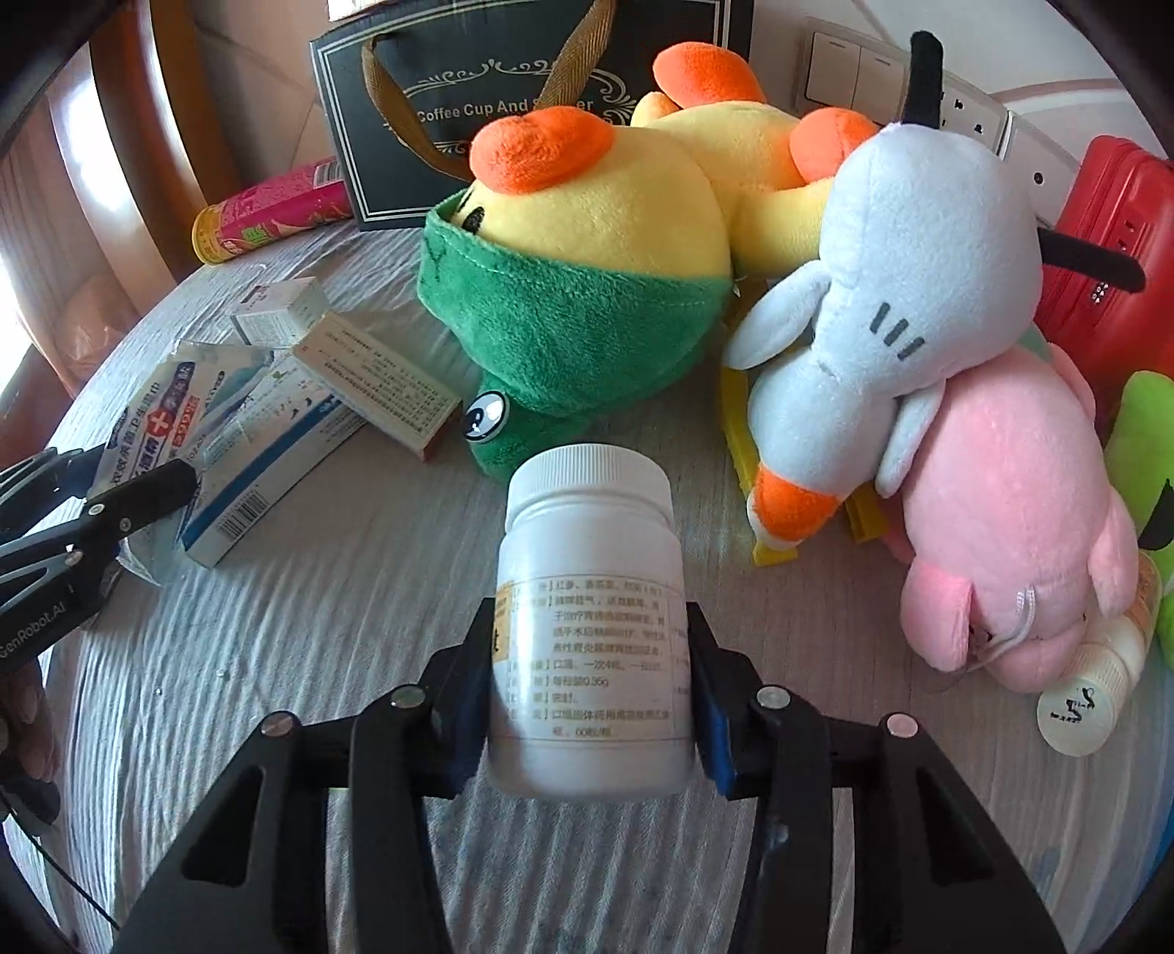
**Before I do anything, I need to know how wide the white pill bottle at column 591, row 624 is.
[A] 10.9 cm
[B] 6.7 cm
[C] 4.2 cm**
[C] 4.2 cm

**What's the range from the camera to the white pill bottle at column 591, row 624?
[A] 4.0 cm
[B] 8.4 cm
[C] 1.9 cm
[D] 0.9 cm**
[B] 8.4 cm

